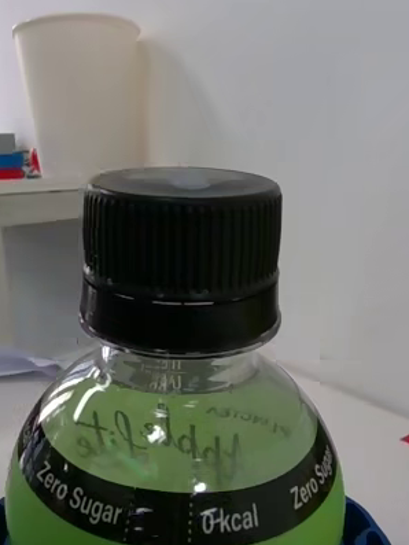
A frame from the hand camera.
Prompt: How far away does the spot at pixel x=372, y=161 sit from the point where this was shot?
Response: 608 millimetres

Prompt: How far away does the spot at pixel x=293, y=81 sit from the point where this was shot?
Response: 684 millimetres

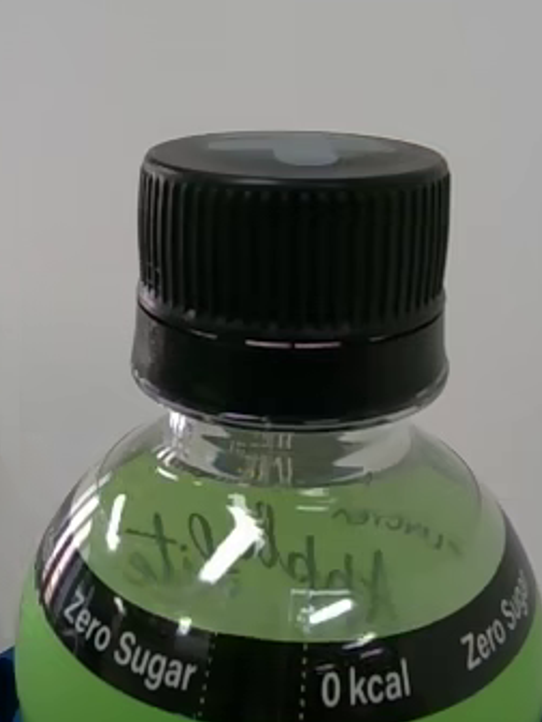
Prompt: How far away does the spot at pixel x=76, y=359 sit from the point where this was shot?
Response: 701 millimetres

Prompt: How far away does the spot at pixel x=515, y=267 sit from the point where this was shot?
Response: 421 millimetres

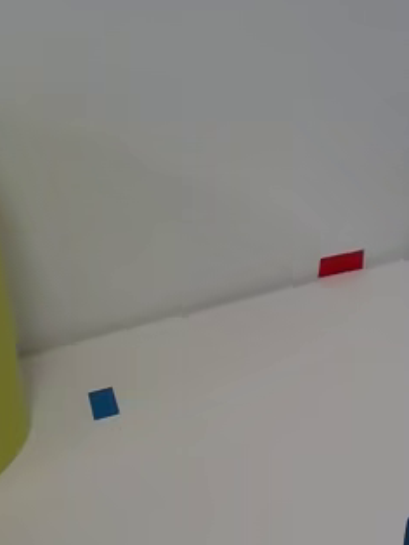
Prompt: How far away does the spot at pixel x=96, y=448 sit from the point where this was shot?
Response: 440 millimetres

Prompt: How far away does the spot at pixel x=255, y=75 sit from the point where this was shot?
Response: 549 millimetres

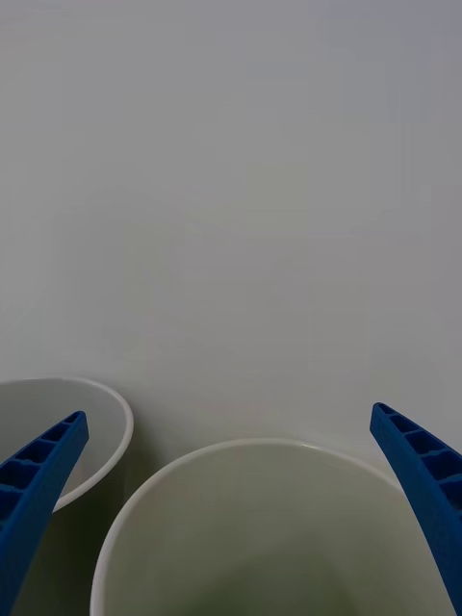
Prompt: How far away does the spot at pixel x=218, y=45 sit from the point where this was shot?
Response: 285 millimetres

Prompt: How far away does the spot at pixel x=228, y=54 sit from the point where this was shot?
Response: 284 millimetres

